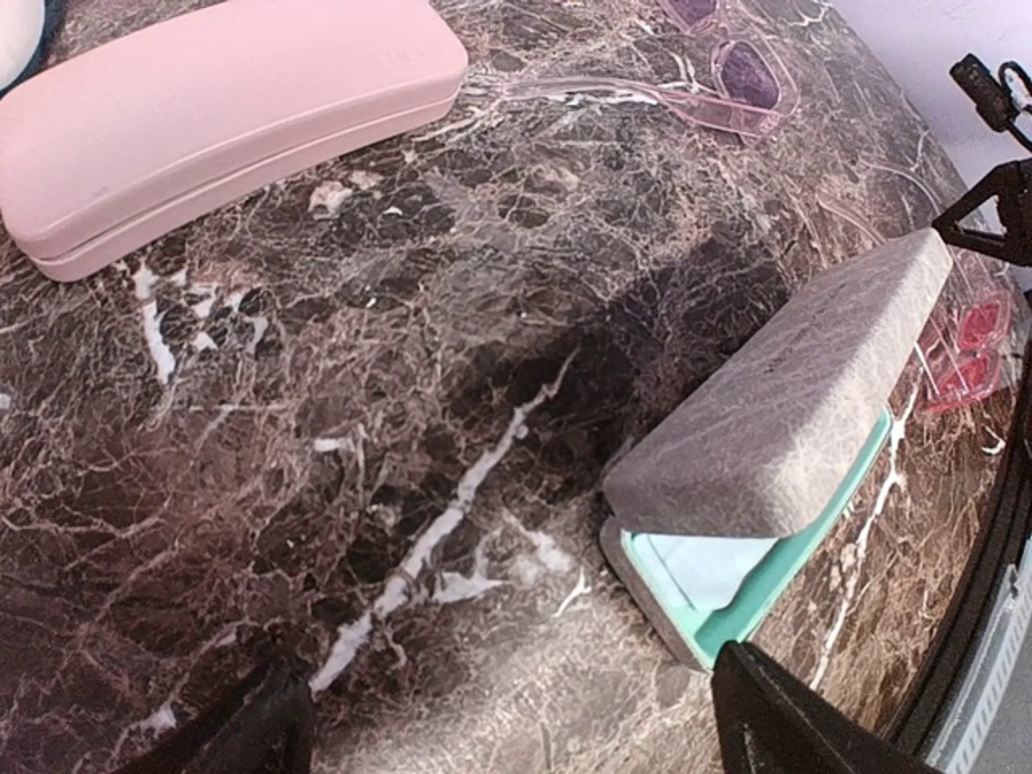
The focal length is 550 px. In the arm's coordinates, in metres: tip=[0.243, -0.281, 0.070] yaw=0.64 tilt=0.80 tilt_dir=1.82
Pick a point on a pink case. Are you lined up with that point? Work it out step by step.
Pink case: pixel (181, 116)
Spot straight below the gripper: (438, 641)
Error right in the picture ≈ -0.091 m
Error up in the picture ≈ 0.141 m
Picture right, in the arm's axes = (cos(yaw), sin(yaw)) = (cos(0.64), sin(0.64)) = (0.802, 0.597)
Picture up, in the arm's axes = (-sin(yaw), cos(yaw)) = (-0.597, 0.802)
Move = error right * picture right + error up * picture up = -0.091 * (0.802, 0.597) + 0.141 * (-0.597, 0.802) = (-0.157, 0.059) m
New position = tip + move = (0.243, -0.281) + (-0.157, 0.059) = (0.086, -0.222) m
Distance to move = sqrt((-0.157)^2 + 0.059^2) = 0.168 m
Lined up (within 0.02 m)? 0.168 >= 0.02, so no
